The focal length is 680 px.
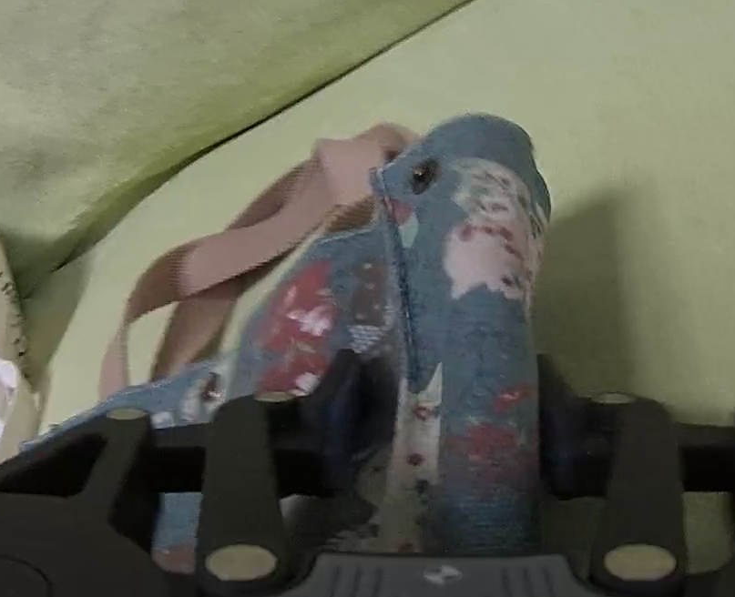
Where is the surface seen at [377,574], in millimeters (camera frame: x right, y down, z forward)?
(0, 26, 60)

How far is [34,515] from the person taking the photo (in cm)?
6.5

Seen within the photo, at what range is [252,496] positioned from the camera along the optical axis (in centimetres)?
7.4

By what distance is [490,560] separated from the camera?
2.39 inches

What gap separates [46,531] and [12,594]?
0.01 metres

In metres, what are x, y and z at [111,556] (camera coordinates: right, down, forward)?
(-0.025, 0.025, 0.060)

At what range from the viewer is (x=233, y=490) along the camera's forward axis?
75 millimetres

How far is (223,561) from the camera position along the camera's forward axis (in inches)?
2.44

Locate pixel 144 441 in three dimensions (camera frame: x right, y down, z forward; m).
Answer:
(-0.031, 0.020, 0.088)

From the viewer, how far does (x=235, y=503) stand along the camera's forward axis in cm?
7.3

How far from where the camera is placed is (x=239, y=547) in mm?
64

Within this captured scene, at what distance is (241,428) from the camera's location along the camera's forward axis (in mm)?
91

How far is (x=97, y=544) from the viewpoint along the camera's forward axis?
6.2 centimetres
